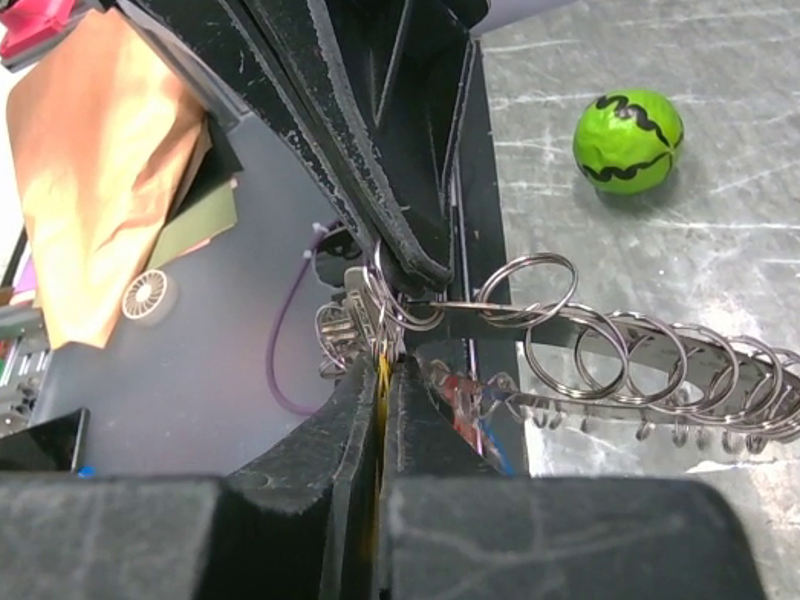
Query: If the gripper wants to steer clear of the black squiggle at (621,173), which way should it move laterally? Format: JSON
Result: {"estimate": "left"}
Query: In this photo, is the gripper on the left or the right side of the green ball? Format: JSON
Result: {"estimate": "left"}
